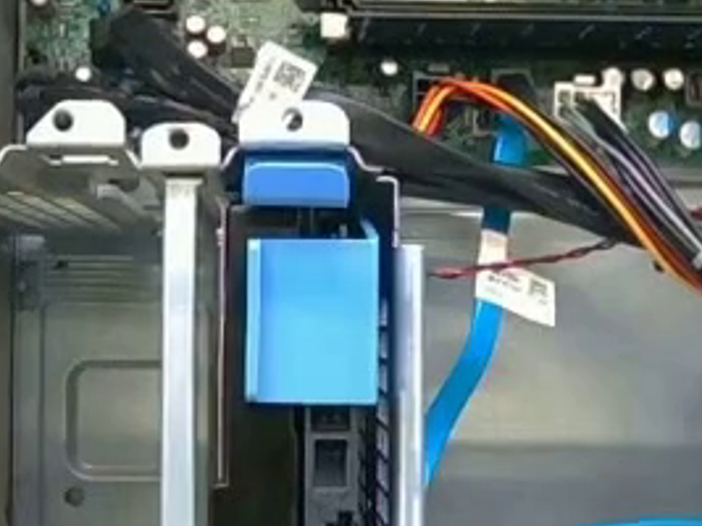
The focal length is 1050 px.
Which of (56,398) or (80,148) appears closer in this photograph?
(80,148)

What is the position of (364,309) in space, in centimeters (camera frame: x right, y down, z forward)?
(0.2, 0.7, 16.5)

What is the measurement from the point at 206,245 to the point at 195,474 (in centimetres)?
3.7

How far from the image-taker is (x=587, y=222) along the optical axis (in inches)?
10.42

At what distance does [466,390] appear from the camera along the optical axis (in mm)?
256

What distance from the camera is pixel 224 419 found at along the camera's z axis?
0.167 m

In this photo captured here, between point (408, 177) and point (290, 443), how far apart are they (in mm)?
99

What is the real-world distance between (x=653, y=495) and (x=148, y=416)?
0.522 feet

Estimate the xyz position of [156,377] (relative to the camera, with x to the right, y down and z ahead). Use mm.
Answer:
(-59, 35, 315)

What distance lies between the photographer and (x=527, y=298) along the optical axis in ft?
0.873

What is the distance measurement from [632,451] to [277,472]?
19.2 centimetres

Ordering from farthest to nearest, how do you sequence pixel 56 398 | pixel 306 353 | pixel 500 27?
pixel 56 398, pixel 500 27, pixel 306 353

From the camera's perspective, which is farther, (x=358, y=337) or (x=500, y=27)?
(x=500, y=27)

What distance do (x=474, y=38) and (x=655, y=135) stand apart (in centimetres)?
6.2

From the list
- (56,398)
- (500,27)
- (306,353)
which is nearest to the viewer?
(306,353)

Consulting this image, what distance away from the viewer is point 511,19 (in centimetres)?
28.4

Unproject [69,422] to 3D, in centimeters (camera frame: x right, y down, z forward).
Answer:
(-8.5, 4.8, 31.1)

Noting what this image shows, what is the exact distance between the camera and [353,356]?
164 millimetres

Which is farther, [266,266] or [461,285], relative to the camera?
[461,285]

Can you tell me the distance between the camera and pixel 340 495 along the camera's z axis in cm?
16.9

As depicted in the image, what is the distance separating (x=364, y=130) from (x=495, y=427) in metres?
0.126

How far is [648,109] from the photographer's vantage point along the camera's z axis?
1.028 feet

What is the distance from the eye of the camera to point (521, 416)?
328mm
